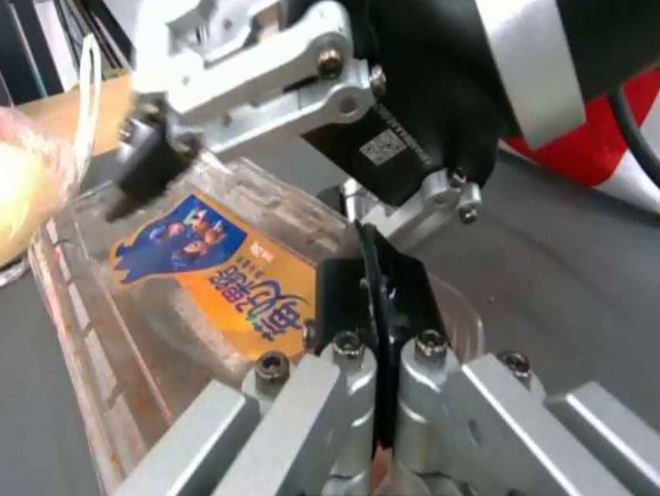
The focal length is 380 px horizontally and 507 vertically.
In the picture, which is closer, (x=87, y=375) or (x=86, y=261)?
(x=87, y=375)

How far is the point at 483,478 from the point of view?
8.0 cm

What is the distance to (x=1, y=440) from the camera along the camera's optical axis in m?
0.152

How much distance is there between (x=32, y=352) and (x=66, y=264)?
0.174 feet

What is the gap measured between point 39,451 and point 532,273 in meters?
0.223

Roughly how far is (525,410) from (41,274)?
257mm

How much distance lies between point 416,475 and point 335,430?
3.2 centimetres

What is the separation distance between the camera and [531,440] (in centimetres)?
6.6

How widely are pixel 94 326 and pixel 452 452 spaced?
0.586 feet

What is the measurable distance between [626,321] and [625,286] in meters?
0.020

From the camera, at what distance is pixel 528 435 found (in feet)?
0.221

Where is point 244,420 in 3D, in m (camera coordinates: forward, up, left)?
(0.079, -0.027, 0.018)

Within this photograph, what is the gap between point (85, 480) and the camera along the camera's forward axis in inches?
5.41

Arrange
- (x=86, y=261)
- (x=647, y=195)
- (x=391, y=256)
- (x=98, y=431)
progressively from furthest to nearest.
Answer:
(x=86, y=261) → (x=647, y=195) → (x=98, y=431) → (x=391, y=256)

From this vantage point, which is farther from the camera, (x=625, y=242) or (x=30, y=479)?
(x=625, y=242)

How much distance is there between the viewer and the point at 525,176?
0.246 meters

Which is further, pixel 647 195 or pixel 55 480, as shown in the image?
pixel 647 195

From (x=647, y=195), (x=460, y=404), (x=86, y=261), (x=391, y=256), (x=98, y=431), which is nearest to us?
(x=460, y=404)

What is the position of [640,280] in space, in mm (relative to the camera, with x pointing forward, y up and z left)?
(176, -11, -145)

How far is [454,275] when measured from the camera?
192 mm

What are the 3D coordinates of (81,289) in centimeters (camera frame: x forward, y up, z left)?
(20.9, -1.7, 13.8)

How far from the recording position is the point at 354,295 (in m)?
0.115

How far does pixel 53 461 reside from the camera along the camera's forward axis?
143mm
